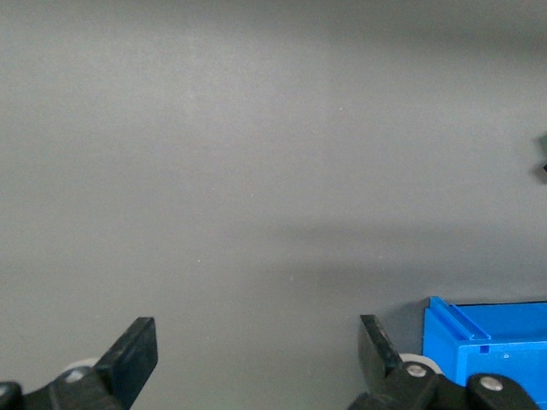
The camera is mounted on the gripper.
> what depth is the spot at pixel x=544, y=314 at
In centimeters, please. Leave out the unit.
55.7
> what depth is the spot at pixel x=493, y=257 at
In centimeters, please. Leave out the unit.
58.9
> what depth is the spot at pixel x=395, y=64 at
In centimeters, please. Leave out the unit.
53.5
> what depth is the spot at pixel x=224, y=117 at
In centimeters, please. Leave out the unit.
55.0
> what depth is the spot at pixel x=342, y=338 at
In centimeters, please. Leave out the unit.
61.0
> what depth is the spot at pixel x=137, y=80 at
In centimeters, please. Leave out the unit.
53.7
